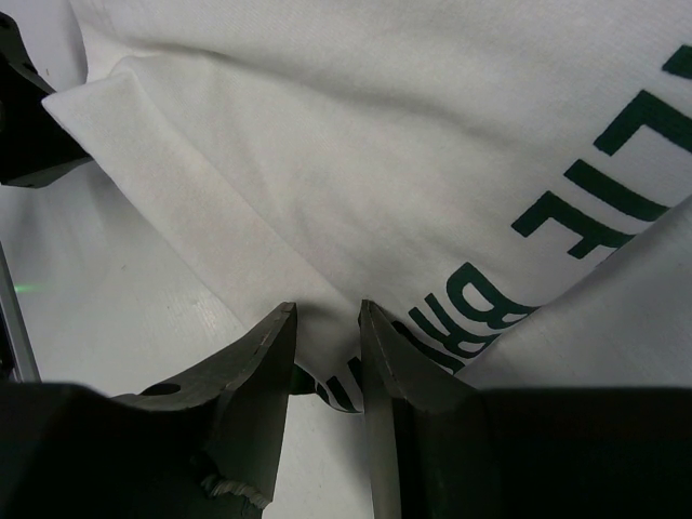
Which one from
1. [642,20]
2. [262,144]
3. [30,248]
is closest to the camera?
[642,20]

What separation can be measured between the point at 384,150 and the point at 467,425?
0.095 m

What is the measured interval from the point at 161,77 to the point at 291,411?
0.497 feet

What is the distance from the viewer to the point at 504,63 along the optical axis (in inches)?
3.68

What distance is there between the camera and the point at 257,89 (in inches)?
5.63

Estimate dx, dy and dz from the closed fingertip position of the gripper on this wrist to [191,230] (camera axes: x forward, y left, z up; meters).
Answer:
(0.016, 0.054, 0.030)

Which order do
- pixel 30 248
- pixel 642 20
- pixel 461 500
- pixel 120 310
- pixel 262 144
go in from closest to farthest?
1. pixel 461 500
2. pixel 642 20
3. pixel 262 144
4. pixel 120 310
5. pixel 30 248

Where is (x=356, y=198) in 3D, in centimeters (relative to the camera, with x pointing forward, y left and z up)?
(12.8, -0.3, 2.0)

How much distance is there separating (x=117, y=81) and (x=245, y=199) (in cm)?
7.6

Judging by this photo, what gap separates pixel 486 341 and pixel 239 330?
5.13 inches

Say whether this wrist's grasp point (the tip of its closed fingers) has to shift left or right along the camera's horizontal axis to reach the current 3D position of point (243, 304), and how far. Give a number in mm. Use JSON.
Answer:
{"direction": "left", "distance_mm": 33}

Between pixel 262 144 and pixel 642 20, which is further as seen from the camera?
pixel 262 144

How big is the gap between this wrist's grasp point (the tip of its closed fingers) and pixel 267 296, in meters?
0.026

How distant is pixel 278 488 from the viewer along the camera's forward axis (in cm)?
20.0

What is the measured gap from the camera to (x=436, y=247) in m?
0.117

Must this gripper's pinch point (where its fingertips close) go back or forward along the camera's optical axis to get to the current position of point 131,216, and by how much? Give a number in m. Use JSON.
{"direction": "forward", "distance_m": 0.124}

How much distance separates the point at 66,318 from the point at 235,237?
277 millimetres

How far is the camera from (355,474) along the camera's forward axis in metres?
0.170

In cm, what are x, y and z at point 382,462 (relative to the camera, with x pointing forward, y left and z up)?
(8.1, -0.7, -3.7)

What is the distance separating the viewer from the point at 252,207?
15.7cm

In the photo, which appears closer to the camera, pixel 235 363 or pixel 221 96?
pixel 235 363

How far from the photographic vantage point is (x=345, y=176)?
0.423 feet

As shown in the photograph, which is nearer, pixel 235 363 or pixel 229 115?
pixel 235 363

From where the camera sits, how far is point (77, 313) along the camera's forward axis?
0.337 metres

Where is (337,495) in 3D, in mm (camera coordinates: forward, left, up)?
(177, 4, -97)

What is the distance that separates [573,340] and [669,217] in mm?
39

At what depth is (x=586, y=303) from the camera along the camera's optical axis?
11.6 cm
